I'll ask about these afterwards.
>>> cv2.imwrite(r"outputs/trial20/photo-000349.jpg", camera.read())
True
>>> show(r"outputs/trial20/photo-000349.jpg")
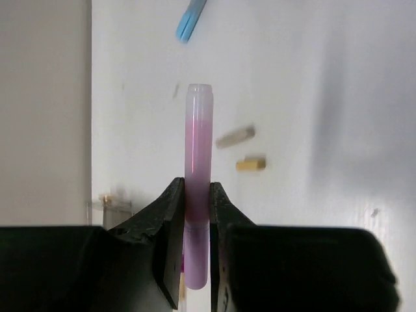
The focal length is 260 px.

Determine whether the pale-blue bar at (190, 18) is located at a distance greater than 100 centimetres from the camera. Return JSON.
{"answer": false}
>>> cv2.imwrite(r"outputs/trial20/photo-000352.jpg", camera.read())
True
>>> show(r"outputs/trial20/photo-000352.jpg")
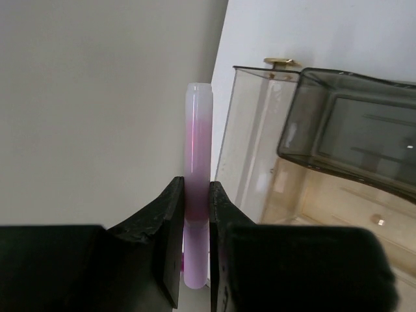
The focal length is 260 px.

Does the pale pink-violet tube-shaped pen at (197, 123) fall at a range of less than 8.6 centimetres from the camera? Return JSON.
{"answer": false}
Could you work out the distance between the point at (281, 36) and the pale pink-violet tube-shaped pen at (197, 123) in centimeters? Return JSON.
{"answer_cm": 23.9}
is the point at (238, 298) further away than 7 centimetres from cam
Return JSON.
{"answer": false}
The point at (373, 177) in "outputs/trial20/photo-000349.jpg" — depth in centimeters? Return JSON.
{"answer_cm": 26.2}
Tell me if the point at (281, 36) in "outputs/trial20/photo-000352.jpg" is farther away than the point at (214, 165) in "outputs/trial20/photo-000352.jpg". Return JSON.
{"answer": false}
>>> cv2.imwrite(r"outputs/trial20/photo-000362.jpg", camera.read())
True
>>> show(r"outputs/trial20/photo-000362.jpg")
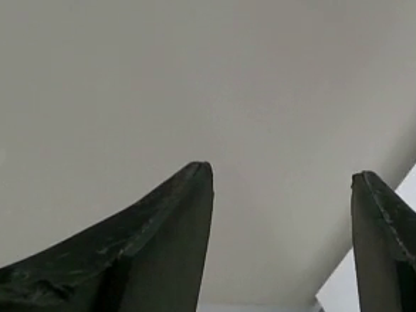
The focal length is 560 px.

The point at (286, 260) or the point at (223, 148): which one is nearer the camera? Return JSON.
{"answer": "point at (223, 148)"}
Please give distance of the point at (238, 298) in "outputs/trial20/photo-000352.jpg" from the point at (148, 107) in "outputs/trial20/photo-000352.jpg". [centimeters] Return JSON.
{"answer_cm": 35.3}
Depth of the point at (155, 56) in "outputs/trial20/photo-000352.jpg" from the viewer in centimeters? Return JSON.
{"answer_cm": 34.1}
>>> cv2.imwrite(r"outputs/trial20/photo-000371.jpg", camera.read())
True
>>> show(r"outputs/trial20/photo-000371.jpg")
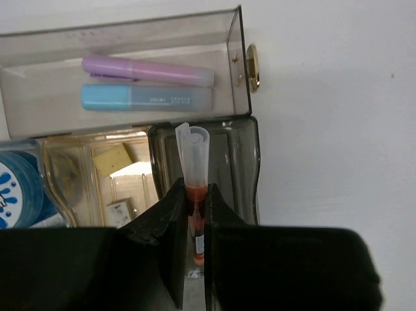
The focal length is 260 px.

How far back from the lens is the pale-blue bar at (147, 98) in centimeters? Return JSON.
{"answer_cm": 23.0}
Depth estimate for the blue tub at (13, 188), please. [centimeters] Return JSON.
{"answer_cm": 17.5}
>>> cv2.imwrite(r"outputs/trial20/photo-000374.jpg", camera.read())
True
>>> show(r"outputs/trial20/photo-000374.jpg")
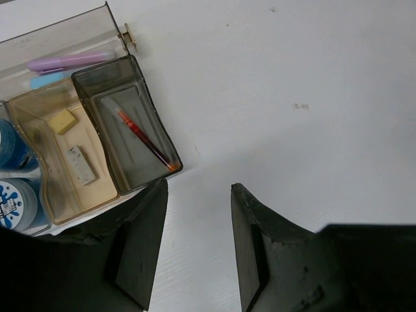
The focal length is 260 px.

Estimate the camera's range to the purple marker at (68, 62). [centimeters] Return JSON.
{"answer_cm": 35.7}
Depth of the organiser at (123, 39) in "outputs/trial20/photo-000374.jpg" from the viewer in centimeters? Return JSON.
{"answer_cm": 34.4}
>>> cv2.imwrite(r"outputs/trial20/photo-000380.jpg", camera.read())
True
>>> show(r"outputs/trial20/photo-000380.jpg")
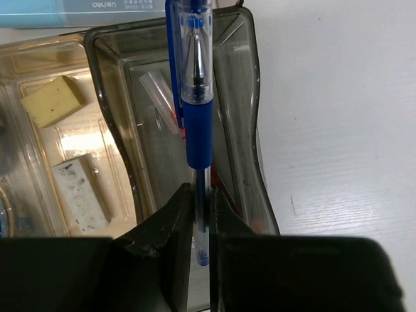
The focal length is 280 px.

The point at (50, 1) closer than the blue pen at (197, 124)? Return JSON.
{"answer": false}
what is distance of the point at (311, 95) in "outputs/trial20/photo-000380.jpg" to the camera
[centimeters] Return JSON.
{"answer_cm": 20.8}
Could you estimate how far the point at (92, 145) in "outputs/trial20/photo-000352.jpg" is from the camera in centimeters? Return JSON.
{"answer_cm": 32.4}
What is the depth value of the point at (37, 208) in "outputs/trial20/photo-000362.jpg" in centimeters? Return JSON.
{"answer_cm": 45.5}
